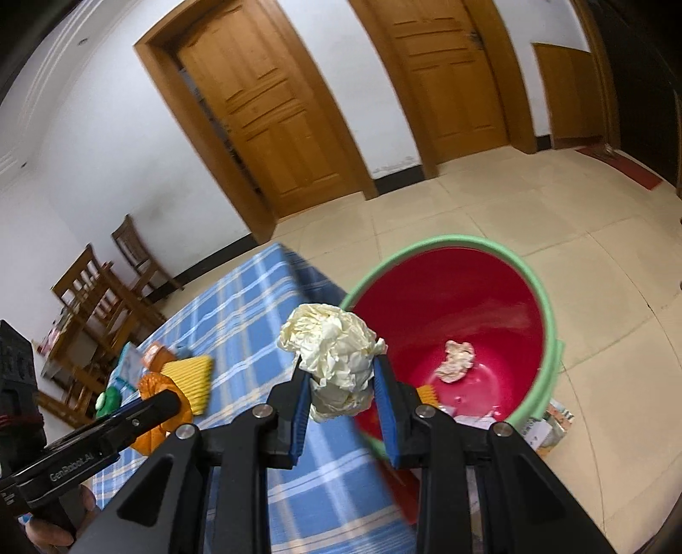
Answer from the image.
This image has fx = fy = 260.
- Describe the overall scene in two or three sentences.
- A black gripper holds a crumpled cream wad in a tiled room with white walls and wooden doors. Beside it are a red-lined bin with a green rim and a table covered in a blue and white cloth, with a few small items on it. Wooden chairs stand in the background on the left.
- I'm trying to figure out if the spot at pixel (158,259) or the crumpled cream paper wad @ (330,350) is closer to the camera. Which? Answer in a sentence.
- Looking at the spot at pixel (158,259) and the crumpled cream paper wad @ (330,350), what sits nearer the lens is the crumpled cream paper wad @ (330,350).
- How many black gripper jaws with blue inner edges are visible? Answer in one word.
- Two
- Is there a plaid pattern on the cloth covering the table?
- Yes, the cloth on the table has a plaid pattern.
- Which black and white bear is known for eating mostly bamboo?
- The giant panda is known for eating mostly bamboo.
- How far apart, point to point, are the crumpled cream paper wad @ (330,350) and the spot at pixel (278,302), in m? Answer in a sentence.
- The crumpled cream paper wad @ (330,350) and the spot at pixel (278,302) sit about 0.23 m from each other.
